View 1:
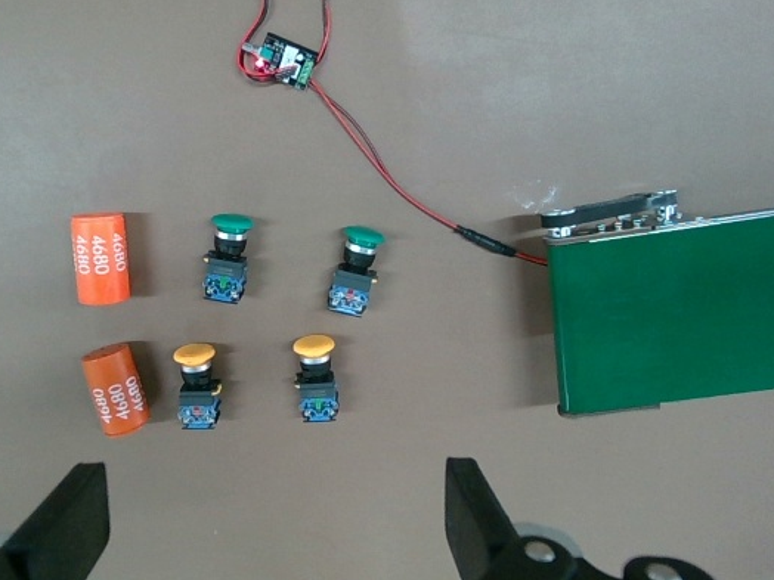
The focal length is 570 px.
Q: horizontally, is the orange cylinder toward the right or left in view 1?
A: left
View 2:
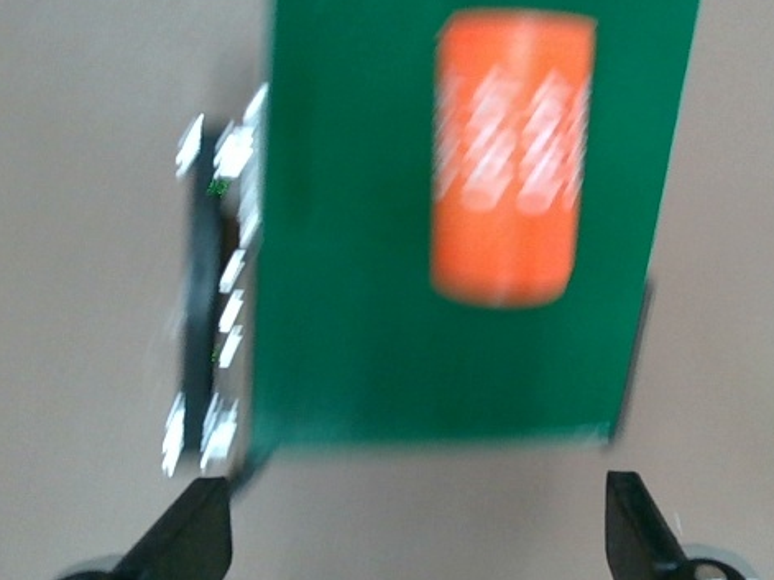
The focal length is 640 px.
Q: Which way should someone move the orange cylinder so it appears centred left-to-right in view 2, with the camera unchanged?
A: left
